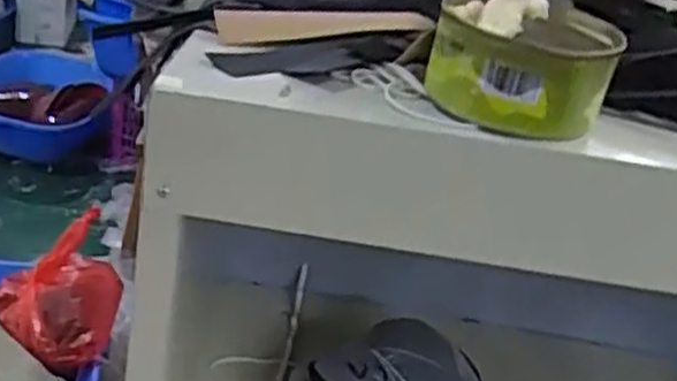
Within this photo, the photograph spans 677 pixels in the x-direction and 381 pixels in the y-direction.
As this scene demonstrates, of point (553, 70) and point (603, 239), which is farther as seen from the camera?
point (603, 239)

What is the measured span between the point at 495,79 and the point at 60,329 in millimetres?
1158

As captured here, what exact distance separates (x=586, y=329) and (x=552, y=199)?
1.105 ft

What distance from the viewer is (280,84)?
0.393 m

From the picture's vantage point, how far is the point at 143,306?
42.4 centimetres

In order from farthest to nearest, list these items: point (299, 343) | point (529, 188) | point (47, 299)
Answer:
point (47, 299)
point (299, 343)
point (529, 188)

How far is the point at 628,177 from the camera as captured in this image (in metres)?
0.382

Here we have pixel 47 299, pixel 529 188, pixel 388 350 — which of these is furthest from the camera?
pixel 47 299

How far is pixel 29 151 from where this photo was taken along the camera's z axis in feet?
7.263

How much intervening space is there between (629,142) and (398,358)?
21.5cm

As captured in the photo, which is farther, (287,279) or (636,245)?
(287,279)

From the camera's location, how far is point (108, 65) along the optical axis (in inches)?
79.34

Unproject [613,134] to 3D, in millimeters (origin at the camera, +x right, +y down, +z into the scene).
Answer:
(129, -26, 414)

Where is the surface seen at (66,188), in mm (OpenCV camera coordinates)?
(-772, -8, 2309)

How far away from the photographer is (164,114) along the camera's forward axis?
14.47 inches

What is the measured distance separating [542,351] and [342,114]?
435mm

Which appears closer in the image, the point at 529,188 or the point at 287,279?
the point at 529,188

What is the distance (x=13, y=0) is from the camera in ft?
6.536

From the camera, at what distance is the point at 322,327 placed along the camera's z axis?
0.659 m

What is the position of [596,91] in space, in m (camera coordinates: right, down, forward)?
(0.110, -0.042, 0.374)

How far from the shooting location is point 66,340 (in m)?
1.350

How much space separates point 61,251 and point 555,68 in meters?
1.192

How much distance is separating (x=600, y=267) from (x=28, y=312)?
1166mm
